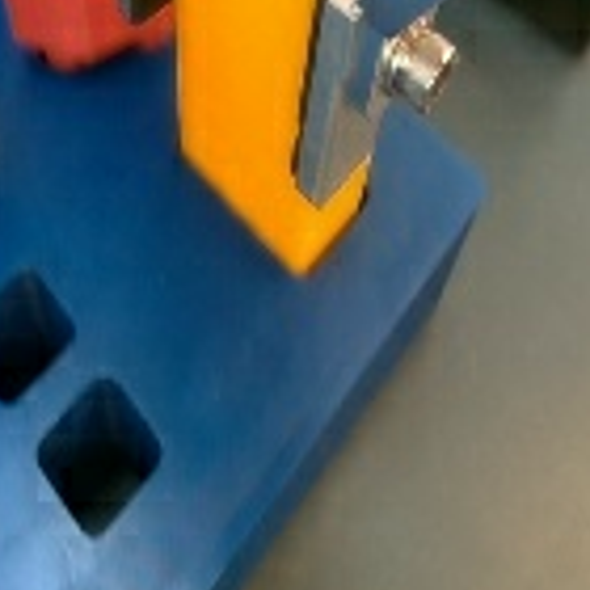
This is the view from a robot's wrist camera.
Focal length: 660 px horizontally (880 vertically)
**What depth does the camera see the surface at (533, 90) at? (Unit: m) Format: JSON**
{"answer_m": 0.283}

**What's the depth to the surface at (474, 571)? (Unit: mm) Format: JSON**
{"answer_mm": 205}

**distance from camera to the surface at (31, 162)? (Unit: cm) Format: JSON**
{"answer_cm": 18.1}

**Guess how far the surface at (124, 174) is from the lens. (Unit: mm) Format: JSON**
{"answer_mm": 183}

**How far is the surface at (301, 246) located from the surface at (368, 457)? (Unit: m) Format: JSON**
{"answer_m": 0.068}

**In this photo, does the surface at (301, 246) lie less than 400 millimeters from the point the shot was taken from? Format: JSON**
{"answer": true}

